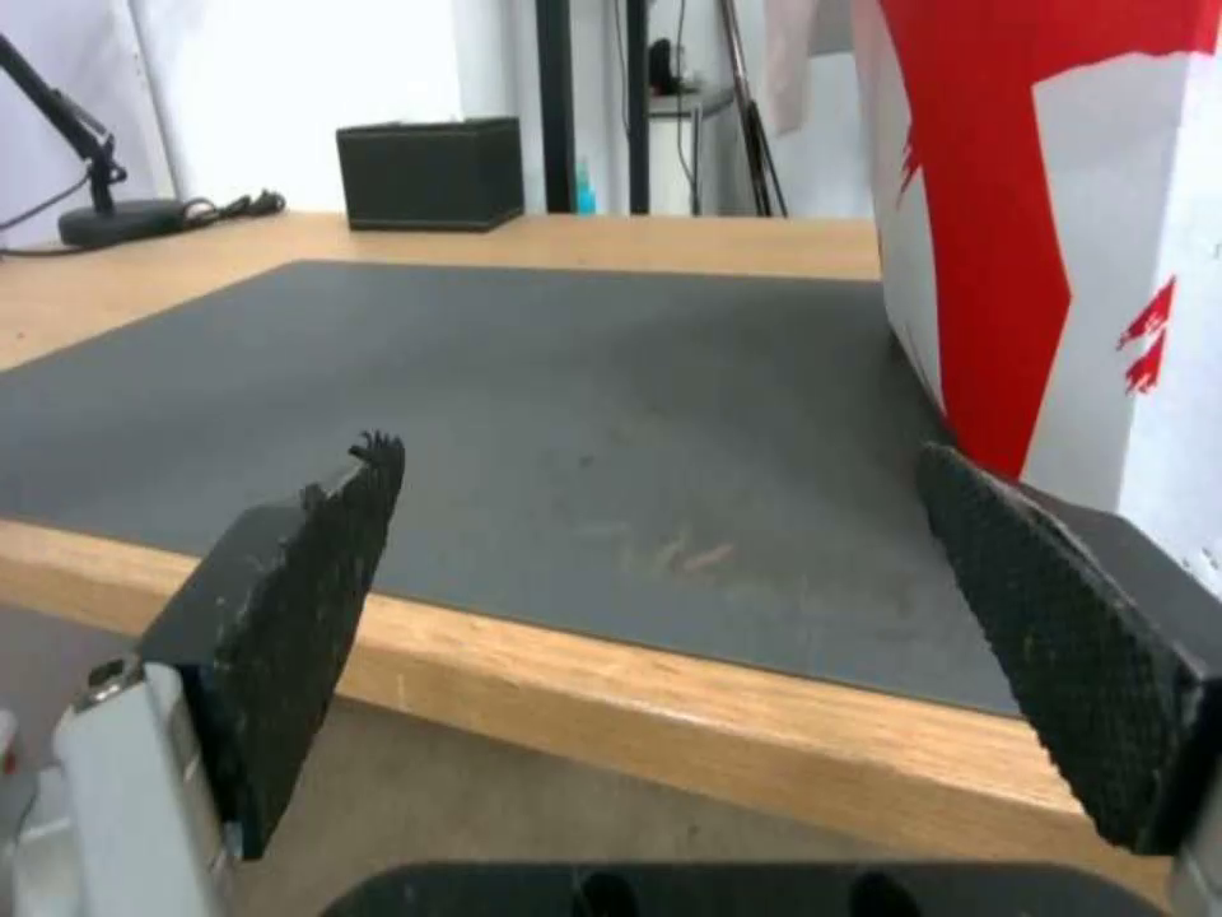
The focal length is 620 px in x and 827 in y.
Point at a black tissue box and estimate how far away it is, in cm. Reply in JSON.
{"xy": [414, 176], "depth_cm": 77.3}
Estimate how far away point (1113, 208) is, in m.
0.175
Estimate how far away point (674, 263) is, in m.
0.613
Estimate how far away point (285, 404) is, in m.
0.391
